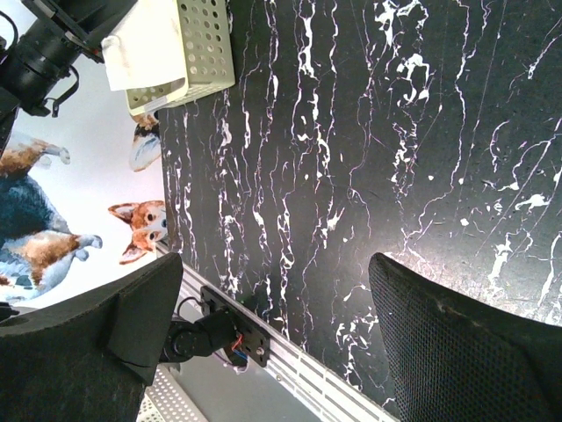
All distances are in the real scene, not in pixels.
* **Euclidean distance the spot at x=375, y=78 to the spot at x=82, y=406:** 34cm
* **the spot at x=38, y=54 depth value:** 42cm
* **distance camera to the spot at x=375, y=78:** 33cm
* **the spot at x=82, y=406 z distance from camera:** 7cm
* **deeper object, the spot at x=235, y=123 vs the spot at x=190, y=170:** the spot at x=190, y=170
* **sensor-to-spot at x=458, y=229 distance:** 31cm
* **range to the spot at x=313, y=378:** 50cm
* **distance between the spot at x=38, y=54 and the spot at x=458, y=229:** 52cm
